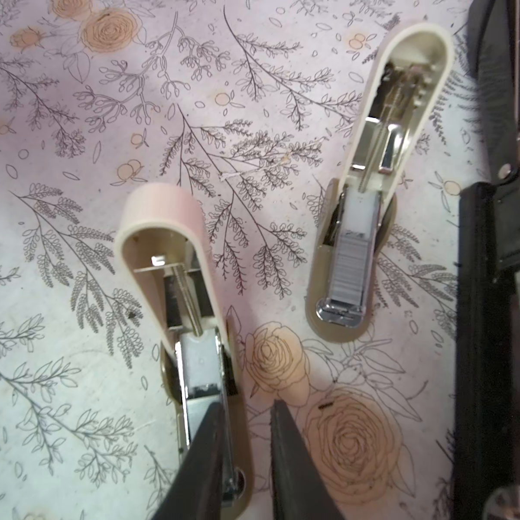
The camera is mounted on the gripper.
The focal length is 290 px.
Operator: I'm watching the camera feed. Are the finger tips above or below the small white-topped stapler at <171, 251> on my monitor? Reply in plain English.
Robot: In the picture, the finger tips are below the small white-topped stapler at <171, 251>.
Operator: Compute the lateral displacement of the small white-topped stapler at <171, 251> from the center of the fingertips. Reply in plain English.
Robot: Relative to the jaws, the side-to-side position of the small white-topped stapler at <171, 251> is 1.9 cm to the left.
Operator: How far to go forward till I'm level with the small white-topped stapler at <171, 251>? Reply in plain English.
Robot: Along where the gripper points, the separation between its tips and the small white-topped stapler at <171, 251> is 0.8 cm.
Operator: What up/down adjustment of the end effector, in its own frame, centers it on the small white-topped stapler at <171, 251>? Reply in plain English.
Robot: The up/down offset of the small white-topped stapler at <171, 251> from the tool axis, in gripper coordinates, is 5.3 cm up.
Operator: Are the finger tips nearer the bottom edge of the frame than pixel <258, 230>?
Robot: Yes.
